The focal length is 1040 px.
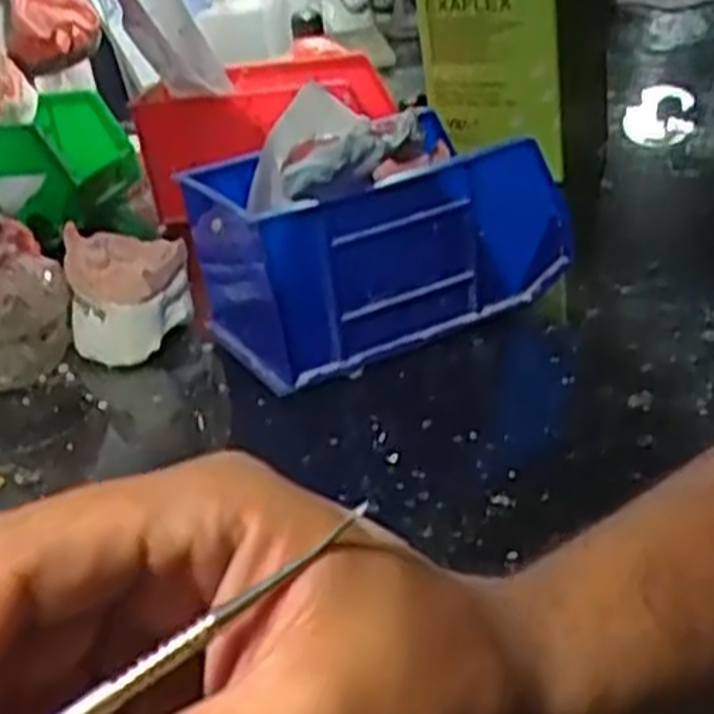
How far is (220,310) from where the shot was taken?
55.5cm

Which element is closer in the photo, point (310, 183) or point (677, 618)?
point (677, 618)

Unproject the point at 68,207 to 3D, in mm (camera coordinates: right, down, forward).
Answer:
(-197, -102, 713)

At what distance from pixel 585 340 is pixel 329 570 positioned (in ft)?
1.080

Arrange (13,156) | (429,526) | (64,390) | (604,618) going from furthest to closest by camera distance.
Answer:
(13,156) → (64,390) → (429,526) → (604,618)

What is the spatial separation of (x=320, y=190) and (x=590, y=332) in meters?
0.146

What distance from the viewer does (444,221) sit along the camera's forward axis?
493 millimetres

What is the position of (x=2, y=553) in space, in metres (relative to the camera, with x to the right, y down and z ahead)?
(-0.055, 0.031, 0.161)

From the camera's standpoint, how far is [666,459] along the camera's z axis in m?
0.394

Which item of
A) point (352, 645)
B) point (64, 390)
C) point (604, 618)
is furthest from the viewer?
point (64, 390)

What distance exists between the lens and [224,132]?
70.3cm

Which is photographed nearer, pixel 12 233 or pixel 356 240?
pixel 356 240

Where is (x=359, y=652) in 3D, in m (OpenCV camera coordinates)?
(0.000, 0.051, 0.177)

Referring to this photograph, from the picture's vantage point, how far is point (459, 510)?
1.258 ft

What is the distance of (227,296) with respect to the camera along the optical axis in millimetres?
554

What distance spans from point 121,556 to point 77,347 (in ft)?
1.296

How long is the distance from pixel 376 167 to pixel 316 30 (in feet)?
1.951

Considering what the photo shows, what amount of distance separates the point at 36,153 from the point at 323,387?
1.076 ft

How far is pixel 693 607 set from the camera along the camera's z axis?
8.94 inches

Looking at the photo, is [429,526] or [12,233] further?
[12,233]

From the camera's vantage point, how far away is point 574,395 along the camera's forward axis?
0.446 meters

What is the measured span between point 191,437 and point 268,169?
154 mm

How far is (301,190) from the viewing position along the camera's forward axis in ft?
1.601
